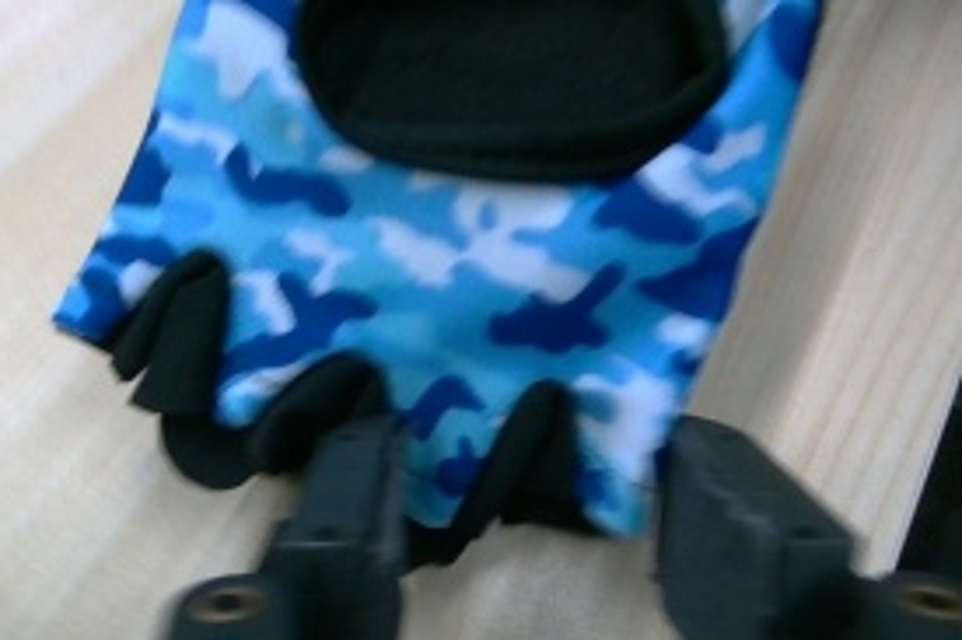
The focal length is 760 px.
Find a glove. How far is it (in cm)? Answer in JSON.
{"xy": [442, 201], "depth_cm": 10.1}
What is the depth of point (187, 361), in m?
0.10
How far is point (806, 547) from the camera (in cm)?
6.3
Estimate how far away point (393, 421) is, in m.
0.10
